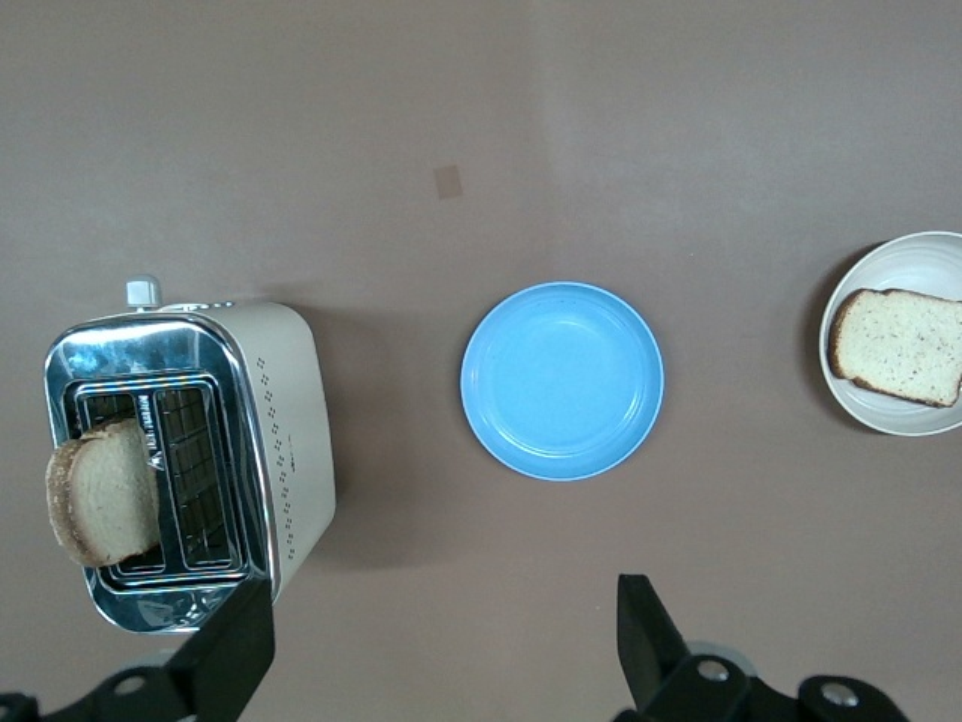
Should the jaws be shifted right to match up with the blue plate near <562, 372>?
Yes
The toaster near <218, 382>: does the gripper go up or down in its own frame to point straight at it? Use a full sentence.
In the gripper's frame, the vertical direction toward the toaster near <218, 382> is up.
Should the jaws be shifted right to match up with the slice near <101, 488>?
No
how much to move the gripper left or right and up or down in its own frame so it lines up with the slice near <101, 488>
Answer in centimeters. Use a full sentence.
To line the gripper up with the slice near <101, 488> in its own frame, it should move 26.0 cm to the left and 4.3 cm down.
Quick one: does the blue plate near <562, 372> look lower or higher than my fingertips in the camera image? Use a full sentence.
In the camera image, the blue plate near <562, 372> appears higher than the fingertips.
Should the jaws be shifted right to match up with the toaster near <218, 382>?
No
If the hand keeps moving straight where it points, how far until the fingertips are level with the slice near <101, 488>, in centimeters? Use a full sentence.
The gripper's remaining advance to be level with the slice near <101, 488> is 23.7 cm.
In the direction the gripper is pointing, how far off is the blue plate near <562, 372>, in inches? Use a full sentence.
The along-axis distance from the fingertips to the blue plate near <562, 372> works out to 16.7 in.
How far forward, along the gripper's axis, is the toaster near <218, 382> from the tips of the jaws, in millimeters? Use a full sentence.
Measured along the approach axis, the fingertips are short of the toaster near <218, 382> by 256 mm.
